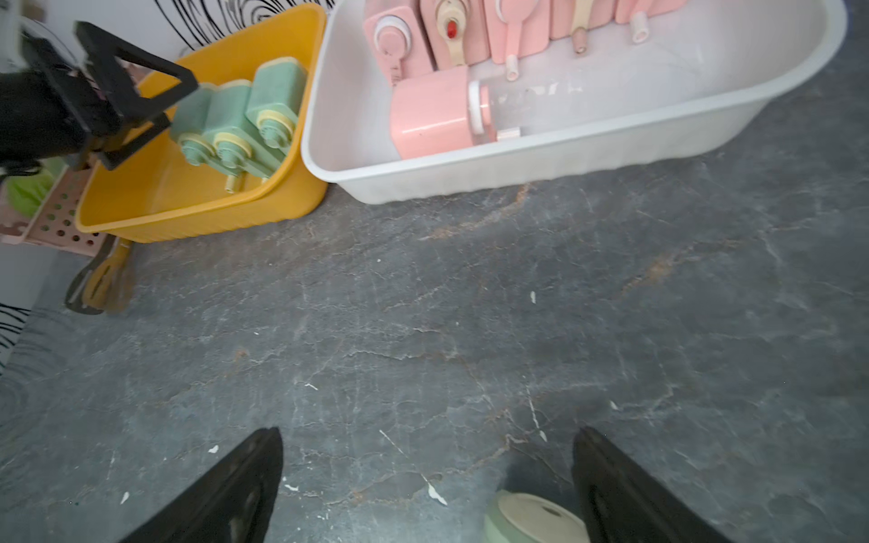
<question>displacement to the white storage box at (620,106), fingertip origin, gripper axes
[centimeters]</question>
<answer>Looks like 16.3 cm right, 8.9 cm up and 22.6 cm forward.</answer>
